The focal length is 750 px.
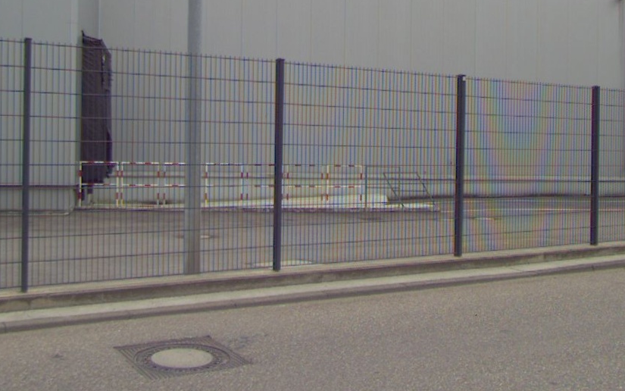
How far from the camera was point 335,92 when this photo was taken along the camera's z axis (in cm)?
2374

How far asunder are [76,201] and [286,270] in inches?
430

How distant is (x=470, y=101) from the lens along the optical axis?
971 inches

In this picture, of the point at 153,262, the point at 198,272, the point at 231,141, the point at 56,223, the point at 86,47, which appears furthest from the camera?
the point at 231,141

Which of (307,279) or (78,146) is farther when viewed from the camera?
(78,146)

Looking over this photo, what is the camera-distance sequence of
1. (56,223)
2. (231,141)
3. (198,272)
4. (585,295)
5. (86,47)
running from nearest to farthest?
(198,272)
(585,295)
(56,223)
(86,47)
(231,141)

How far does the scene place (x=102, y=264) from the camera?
27.1 feet

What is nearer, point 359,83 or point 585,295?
point 585,295

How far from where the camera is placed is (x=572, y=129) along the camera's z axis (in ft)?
83.8

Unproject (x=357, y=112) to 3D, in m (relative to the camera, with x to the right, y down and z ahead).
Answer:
(1.45, -2.57, 23.92)

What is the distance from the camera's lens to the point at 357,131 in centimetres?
2396

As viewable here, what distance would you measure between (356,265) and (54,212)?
9.49 meters

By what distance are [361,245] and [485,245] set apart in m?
1.74

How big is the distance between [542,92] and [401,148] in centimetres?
525

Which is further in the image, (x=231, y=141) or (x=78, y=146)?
(x=231, y=141)

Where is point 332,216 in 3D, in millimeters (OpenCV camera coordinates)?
(414, 408, 15599)

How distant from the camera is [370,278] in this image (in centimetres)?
779

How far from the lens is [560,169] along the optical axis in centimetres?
2548

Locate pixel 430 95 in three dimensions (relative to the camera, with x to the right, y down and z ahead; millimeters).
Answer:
(3832, -3160, 24360)

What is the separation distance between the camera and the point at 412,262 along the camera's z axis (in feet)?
28.1

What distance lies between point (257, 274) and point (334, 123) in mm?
16656

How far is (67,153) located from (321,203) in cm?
614

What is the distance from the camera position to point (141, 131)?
22552mm
